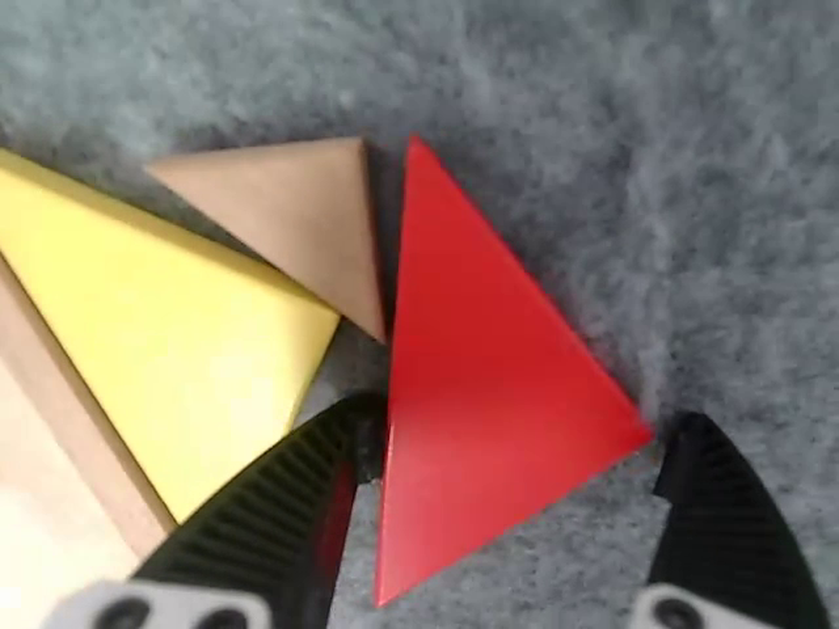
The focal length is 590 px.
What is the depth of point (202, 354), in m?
0.111
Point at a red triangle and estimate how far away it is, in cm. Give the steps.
Location: (477, 367)
Opposite edges: (390, 370), (619, 385)
Span in pixels = √((619 − 390)² + (385 − 370)²) = 229 px
Real span ≈ 4.3 cm
Distance from the camera = focal length × real span / span in pixels = 590 × 4.3 / 229 = 11.1 cm
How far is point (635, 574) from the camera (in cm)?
13.3
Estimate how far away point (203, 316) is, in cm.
10.8
